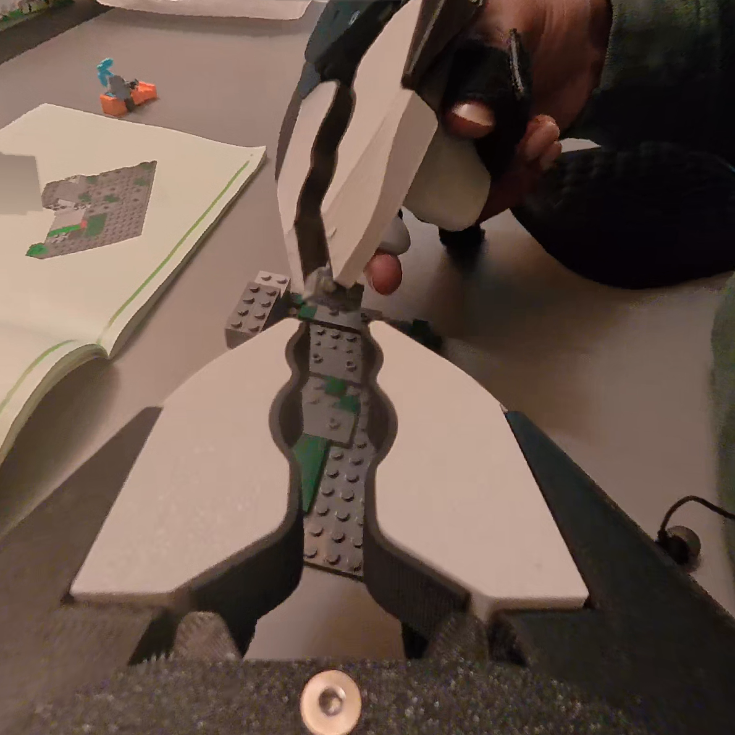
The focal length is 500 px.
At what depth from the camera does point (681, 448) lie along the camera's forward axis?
23.3cm

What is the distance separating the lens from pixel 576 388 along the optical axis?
248 mm

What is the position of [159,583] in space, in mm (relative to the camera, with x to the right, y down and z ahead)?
(-27, 28, 62)

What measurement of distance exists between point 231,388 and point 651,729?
0.08 metres

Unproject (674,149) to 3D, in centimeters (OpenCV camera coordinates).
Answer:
(21.3, -15.3, 36.0)

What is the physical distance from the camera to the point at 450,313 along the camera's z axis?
10.61 inches

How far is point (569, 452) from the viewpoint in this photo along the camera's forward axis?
0.735 ft

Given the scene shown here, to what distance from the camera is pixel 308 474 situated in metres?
0.19

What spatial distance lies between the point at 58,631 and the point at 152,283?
21.9cm

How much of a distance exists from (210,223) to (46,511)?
0.25m

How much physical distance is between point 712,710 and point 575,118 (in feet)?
0.83

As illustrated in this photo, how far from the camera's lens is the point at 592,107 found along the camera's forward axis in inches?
9.59

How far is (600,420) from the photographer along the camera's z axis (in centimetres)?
23.7

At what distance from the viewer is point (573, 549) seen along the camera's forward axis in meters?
0.07

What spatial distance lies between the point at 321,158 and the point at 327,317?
0.09 meters

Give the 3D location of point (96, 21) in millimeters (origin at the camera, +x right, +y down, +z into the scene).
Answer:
(-265, -338, 467)

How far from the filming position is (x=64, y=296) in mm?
238
